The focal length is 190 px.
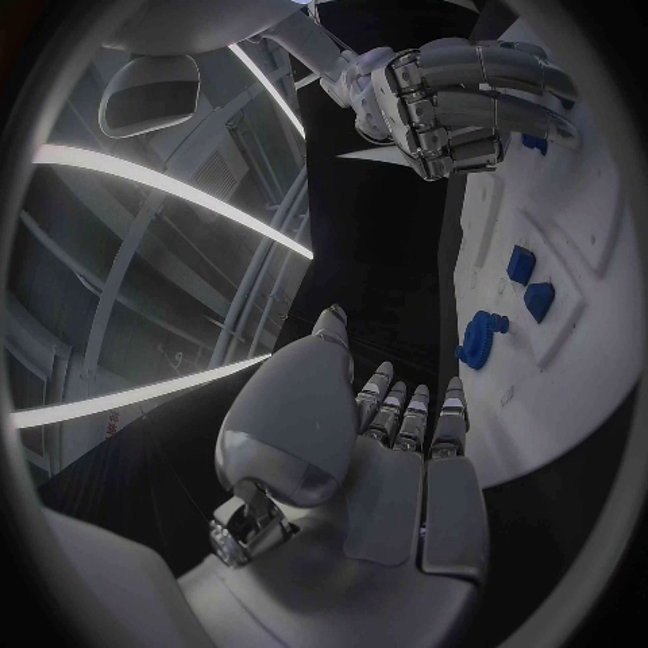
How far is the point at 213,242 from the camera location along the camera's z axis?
185.8cm

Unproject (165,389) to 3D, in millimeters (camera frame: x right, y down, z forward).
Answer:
(-1234, 398, 1039)

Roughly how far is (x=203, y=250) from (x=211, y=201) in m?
0.704

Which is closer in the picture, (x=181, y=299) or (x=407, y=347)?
(x=407, y=347)

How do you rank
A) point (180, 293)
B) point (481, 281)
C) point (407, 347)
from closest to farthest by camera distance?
point (481, 281) → point (407, 347) → point (180, 293)

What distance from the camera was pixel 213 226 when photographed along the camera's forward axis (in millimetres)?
1828

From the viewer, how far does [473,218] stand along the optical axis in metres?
0.207

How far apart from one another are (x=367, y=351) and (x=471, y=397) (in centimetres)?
108.9

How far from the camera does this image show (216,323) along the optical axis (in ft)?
6.516

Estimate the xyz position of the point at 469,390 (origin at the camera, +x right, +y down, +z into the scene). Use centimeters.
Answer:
(18.1, 6.7, 18.2)

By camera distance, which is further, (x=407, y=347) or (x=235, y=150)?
(x=235, y=150)

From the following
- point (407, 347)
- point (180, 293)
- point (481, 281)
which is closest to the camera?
point (481, 281)

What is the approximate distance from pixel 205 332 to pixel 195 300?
34.2 cm

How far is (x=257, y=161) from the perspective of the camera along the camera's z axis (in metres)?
2.133

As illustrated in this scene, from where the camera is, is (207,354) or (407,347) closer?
(407,347)

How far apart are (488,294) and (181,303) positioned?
7.752 ft

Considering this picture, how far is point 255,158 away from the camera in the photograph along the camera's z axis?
211.0 centimetres

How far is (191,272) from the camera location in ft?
5.553

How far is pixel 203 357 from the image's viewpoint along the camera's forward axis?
1.927 metres

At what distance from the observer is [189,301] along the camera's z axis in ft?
5.684

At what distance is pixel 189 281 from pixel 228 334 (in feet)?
2.221

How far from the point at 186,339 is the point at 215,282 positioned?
0.644 m

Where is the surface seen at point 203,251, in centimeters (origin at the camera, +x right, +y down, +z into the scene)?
(-143.8, -68.6, 177.7)
